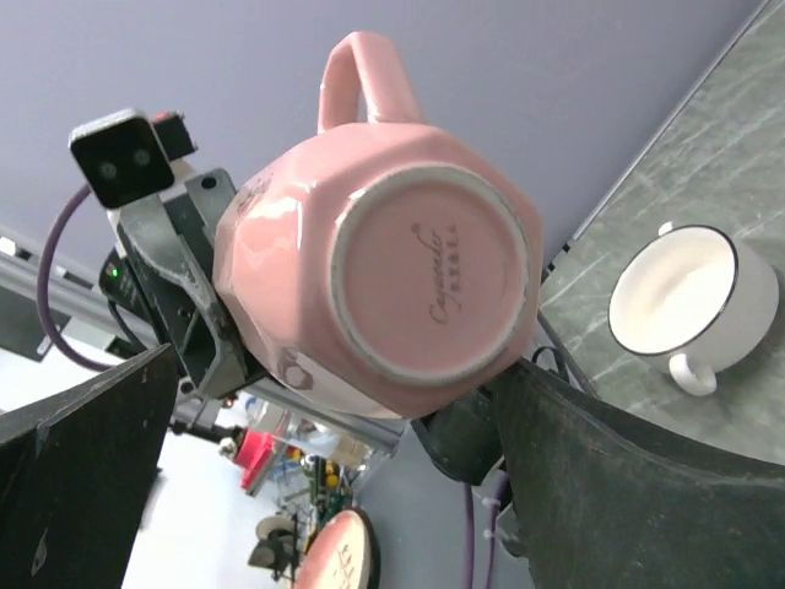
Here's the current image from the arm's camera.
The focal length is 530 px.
Operator: Planning a pinch grasp: is the white cup narrower than the 5cm finger gap? Reply YES or NO.
Robot: NO
Operator: What depth does the camera see the pink mug at, in cm? Reply in plain English.
Robot: Looking through the camera, the pink mug is about 11.1cm away.
